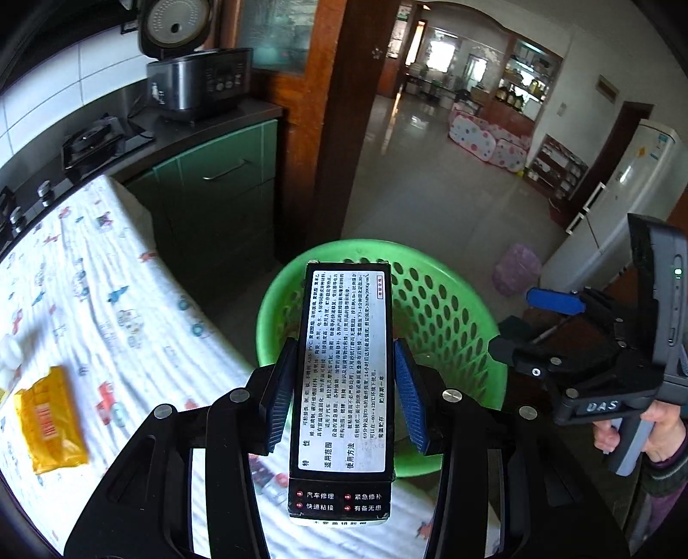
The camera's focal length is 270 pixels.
> Judging by the image, how wide do you think the white printed label at (345, 361) is?
A: 76 millimetres B: 17 millimetres C: 8 millimetres D: 36 millimetres
D: 36 millimetres
> The round green perforated plastic basket is how far from the camera?
A: 353 millimetres B: 171 millimetres
A: 353 millimetres
